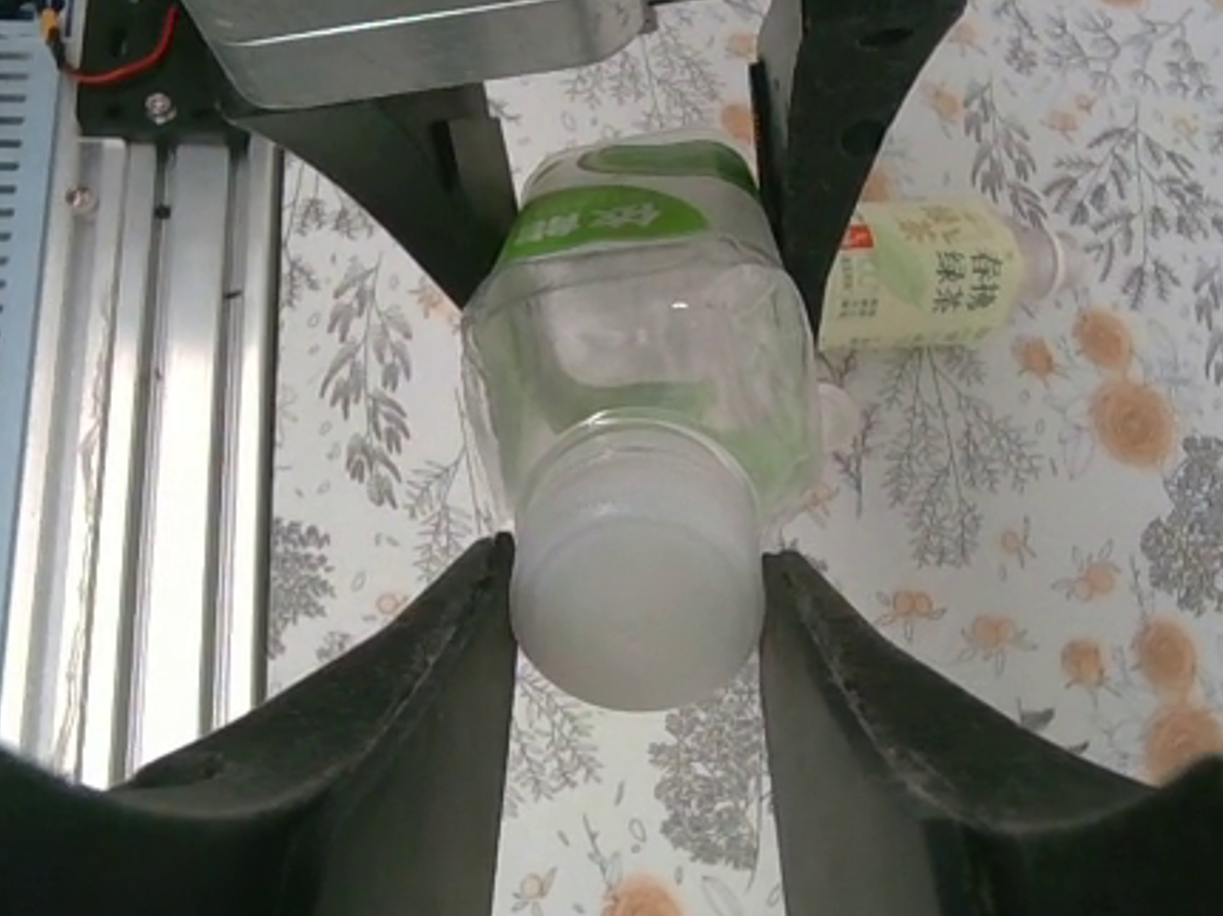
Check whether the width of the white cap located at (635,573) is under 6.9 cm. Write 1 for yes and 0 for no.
1
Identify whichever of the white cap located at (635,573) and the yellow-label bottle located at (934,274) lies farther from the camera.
The yellow-label bottle
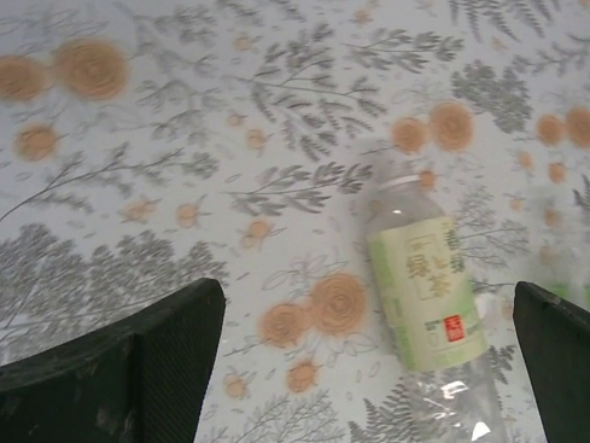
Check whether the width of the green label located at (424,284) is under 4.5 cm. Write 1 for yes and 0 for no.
0
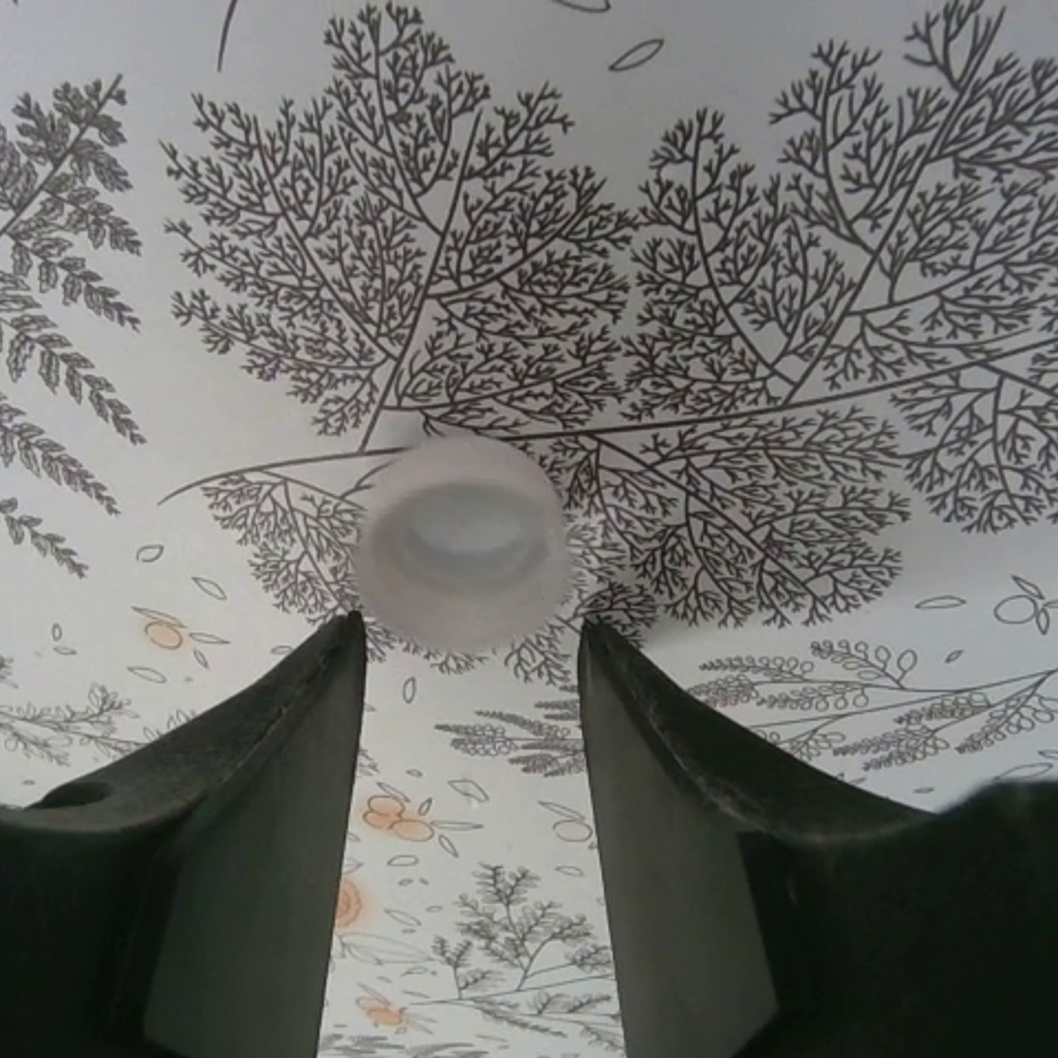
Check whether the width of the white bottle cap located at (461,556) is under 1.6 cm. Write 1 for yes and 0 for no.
0
